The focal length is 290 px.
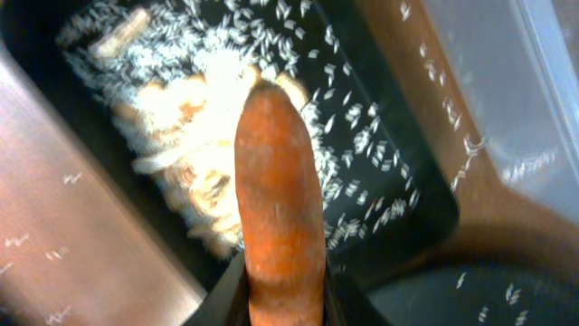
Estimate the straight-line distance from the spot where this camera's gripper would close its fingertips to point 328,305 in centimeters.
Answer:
2.5

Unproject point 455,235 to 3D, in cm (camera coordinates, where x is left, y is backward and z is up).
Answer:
(-13.9, -24.6, -6.1)

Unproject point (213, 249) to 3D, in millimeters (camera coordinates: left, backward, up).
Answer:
(63, -239, -70)

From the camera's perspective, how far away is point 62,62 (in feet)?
0.669

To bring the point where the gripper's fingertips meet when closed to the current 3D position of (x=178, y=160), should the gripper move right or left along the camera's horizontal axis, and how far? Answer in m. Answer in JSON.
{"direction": "left", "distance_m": 0.083}

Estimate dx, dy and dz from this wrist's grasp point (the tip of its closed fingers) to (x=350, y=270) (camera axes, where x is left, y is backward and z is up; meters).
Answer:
(-0.052, -0.154, -0.057)

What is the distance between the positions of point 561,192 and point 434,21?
176 mm

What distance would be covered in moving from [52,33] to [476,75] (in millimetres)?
301

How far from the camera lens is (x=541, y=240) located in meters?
0.250

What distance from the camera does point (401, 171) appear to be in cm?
22.9

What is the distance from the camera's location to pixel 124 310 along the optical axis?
0.260m

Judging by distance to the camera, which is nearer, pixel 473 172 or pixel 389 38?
pixel 389 38

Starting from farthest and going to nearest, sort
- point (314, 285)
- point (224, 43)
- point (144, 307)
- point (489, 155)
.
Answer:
point (144, 307) > point (489, 155) > point (224, 43) > point (314, 285)

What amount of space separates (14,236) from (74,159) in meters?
0.090

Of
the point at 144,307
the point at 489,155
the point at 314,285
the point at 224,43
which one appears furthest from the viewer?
the point at 144,307

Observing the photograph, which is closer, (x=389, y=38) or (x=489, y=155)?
(x=389, y=38)

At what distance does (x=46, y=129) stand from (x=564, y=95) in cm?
38.9

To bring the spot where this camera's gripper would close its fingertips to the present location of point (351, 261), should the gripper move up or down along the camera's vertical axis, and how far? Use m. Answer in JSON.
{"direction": "down", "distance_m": 0.049}

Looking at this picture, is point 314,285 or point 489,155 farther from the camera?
point 489,155

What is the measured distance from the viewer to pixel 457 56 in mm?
211

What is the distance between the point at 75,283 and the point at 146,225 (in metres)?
0.089

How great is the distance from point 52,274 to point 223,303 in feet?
0.899

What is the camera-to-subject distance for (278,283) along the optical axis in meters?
0.063

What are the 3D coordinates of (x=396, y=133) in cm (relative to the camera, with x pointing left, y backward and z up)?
(-8.0, -22.2, 2.3)

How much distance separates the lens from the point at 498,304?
260mm

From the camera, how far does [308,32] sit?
202mm

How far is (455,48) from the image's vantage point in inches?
8.24
